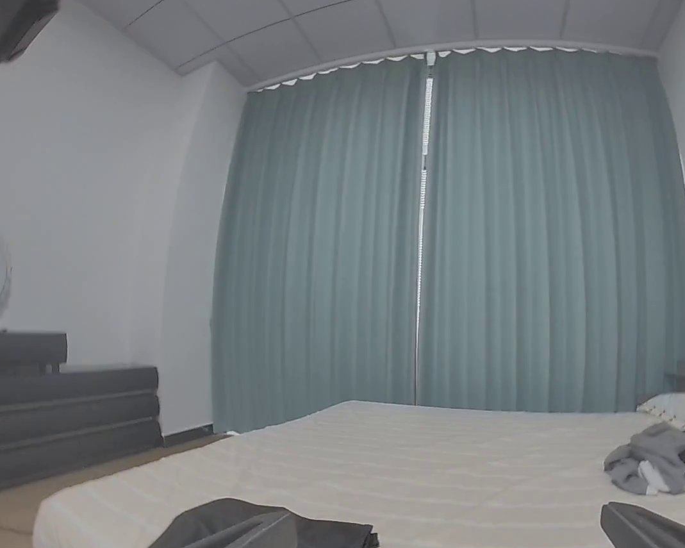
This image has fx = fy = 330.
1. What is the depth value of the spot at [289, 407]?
Roughly 222.5 centimetres from the viewpoint.
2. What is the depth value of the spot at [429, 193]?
Roughly 205.8 centimetres from the viewpoint.
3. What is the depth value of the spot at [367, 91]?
Roughly 245.7 centimetres from the viewpoint.
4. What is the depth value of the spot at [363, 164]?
Roughly 232.0 centimetres from the viewpoint.
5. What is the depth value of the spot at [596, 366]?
Roughly 142.0 centimetres from the viewpoint.
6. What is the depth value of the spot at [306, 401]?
Roughly 217.6 centimetres from the viewpoint.
